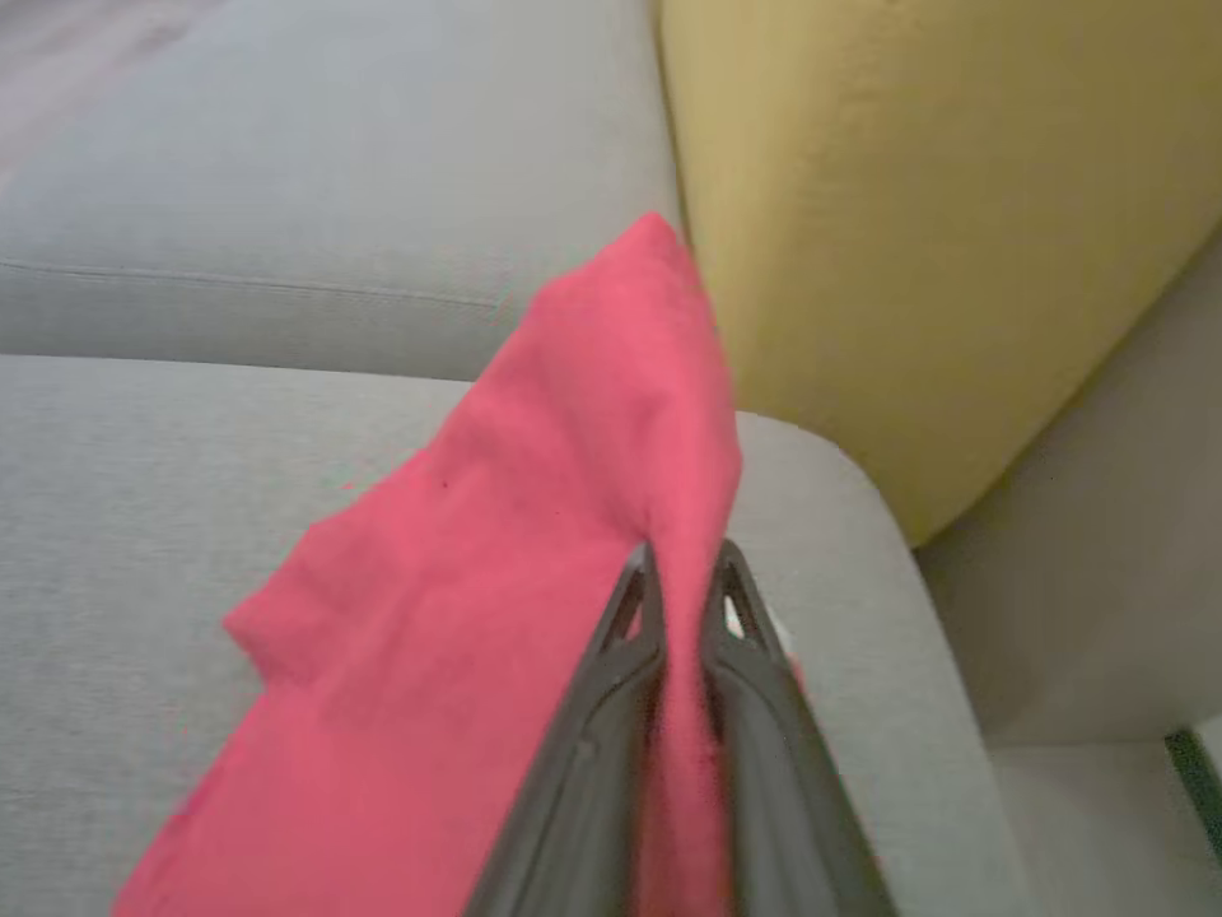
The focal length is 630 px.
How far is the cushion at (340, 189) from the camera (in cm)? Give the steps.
Physical size ≈ 54.4 cm
Edge pixels: (8, 189), (676, 189)
Apparent size = 676 − 8 = 668 px
Distance = focal length × physical size / apparent size = 630 × 54.4 / 668 = 51.3 cm
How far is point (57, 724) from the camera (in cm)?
20.5
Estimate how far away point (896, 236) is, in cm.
40.2
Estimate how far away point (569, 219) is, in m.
0.546
